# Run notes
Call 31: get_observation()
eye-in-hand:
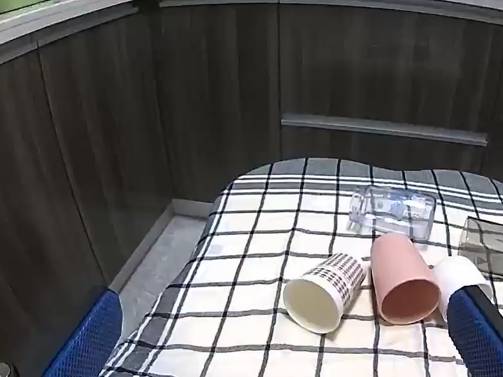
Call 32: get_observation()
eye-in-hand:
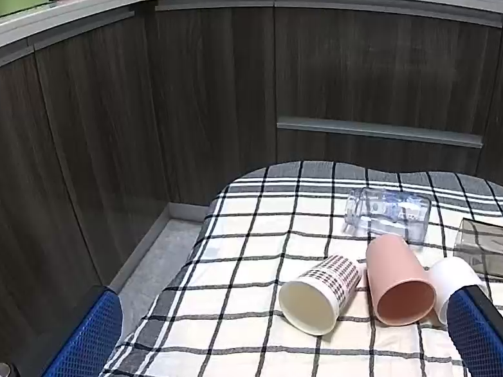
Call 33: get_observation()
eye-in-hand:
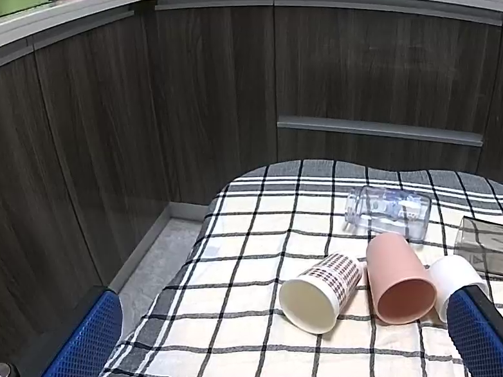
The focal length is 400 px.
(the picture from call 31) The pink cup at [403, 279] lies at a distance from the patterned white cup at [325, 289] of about 3.4 in.
